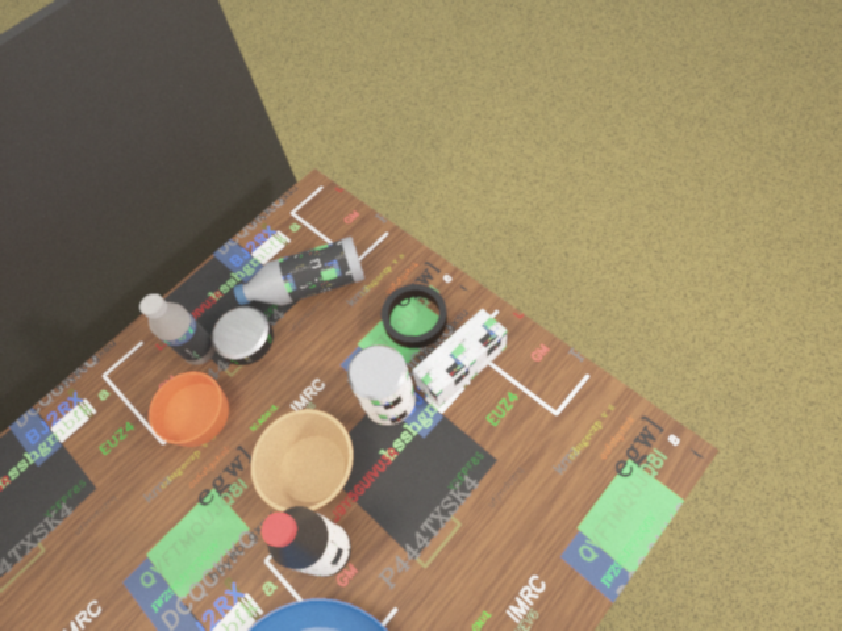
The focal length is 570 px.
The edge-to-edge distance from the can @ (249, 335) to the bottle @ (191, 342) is 0.3 in.
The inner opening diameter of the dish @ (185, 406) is 3.9 in.
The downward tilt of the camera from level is 62°.
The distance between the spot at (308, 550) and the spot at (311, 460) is 7.9 in.
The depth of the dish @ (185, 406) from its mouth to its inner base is 1.1 in.
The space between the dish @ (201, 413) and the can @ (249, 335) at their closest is 1.4 in.
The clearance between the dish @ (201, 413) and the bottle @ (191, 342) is 1.1 in.
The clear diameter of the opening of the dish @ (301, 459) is 4.8 in.
